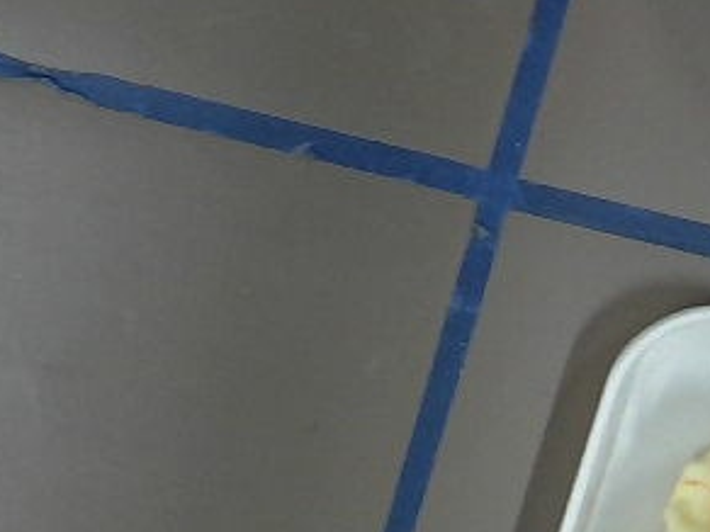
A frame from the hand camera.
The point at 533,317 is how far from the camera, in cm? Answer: ~35.8 cm.
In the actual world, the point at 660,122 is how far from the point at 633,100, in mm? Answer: ~11 mm.
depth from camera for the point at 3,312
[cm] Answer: ~35.7 cm.
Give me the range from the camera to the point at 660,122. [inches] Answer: ~13.6 in.
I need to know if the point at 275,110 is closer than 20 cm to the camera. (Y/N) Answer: N.
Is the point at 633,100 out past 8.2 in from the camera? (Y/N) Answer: Y.
